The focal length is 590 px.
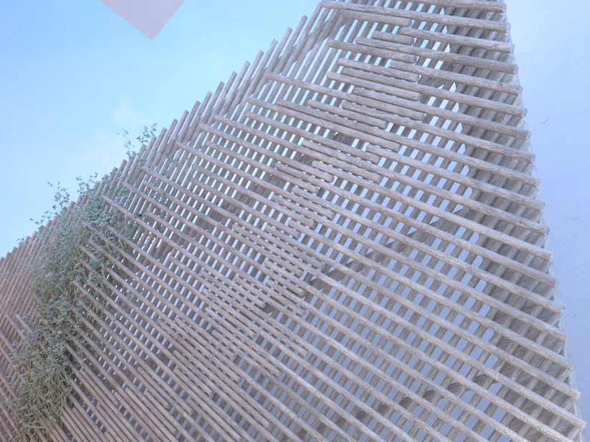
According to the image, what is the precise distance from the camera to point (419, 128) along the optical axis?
3072 mm

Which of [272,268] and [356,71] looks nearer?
[272,268]

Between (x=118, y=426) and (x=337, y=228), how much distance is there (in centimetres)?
183

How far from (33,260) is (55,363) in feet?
4.77

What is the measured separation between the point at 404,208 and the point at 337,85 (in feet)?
3.22

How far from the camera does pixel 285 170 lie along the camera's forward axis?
356cm

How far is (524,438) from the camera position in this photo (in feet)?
6.59

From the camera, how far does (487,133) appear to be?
2.92m

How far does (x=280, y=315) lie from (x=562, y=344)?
2970 millimetres

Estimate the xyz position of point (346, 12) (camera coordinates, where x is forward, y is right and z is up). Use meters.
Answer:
(3.79, 0.28, 1.01)

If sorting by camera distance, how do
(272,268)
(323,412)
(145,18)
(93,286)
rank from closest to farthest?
(323,412), (272,268), (145,18), (93,286)

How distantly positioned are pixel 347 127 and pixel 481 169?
33.7 inches

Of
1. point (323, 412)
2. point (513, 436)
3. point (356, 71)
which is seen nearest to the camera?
point (513, 436)

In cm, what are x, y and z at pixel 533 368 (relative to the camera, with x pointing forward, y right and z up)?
(213, 88, -50)

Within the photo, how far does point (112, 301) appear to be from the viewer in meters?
4.14

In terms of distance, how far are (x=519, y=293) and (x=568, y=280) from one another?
1163 mm

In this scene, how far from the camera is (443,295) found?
2.60m

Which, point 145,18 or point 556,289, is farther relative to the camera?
point 145,18

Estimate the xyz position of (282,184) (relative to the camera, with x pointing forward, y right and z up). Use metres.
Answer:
(3.63, -0.07, 0.18)

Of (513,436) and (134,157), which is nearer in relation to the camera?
(513,436)

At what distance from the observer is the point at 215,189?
3.90 metres

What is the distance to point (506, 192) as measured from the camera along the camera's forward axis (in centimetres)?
259

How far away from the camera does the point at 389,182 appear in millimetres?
3113
